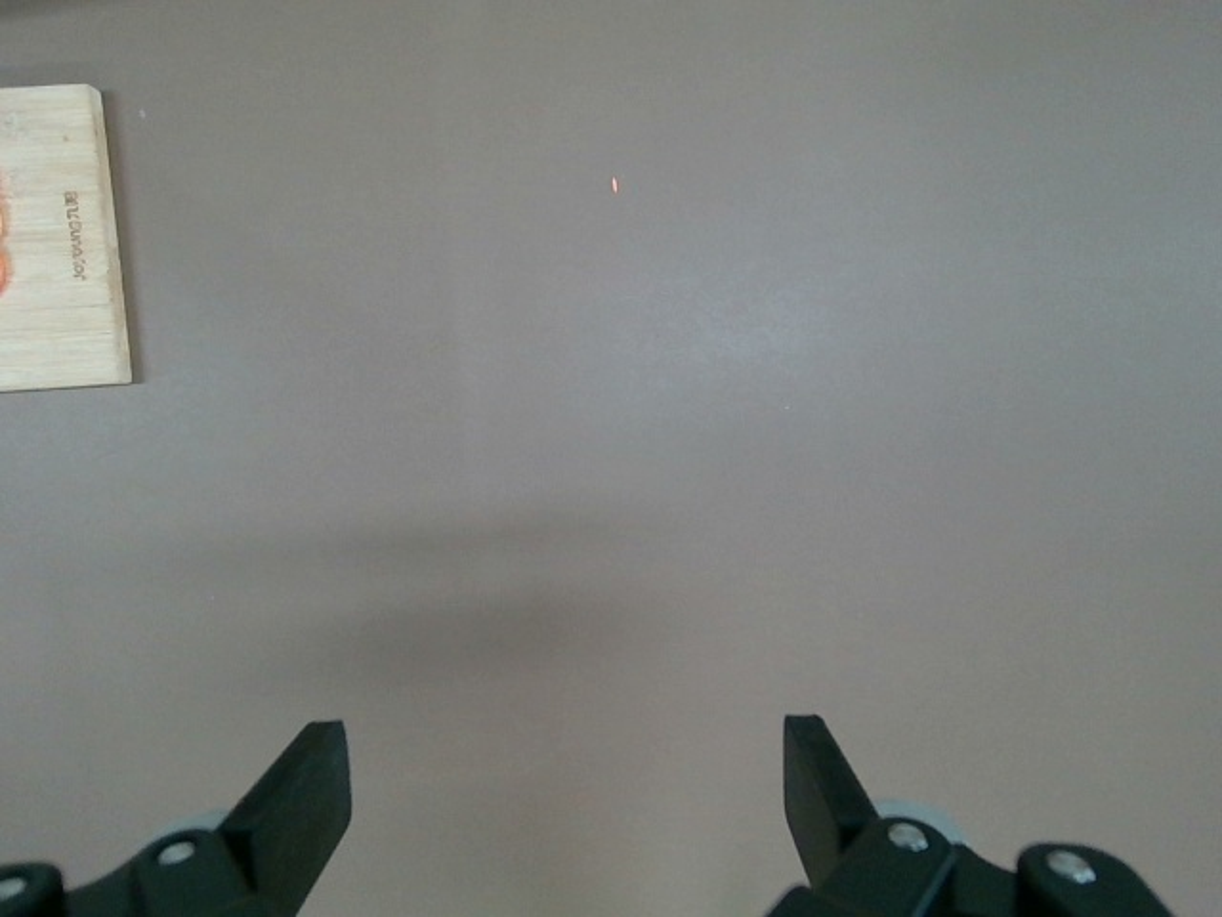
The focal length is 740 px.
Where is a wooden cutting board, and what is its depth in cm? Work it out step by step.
Location: (62, 287)
Edges: (65, 86), (65, 386)
Span in the image = 386 − 86 = 300 px
Actual span ≈ 23.9 cm
Distance = focal length × actual span / span in the image = 740 × 23.9 / 300 = 59.0 cm
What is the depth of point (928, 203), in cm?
59.8
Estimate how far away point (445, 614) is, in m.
0.631
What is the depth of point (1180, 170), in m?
0.594
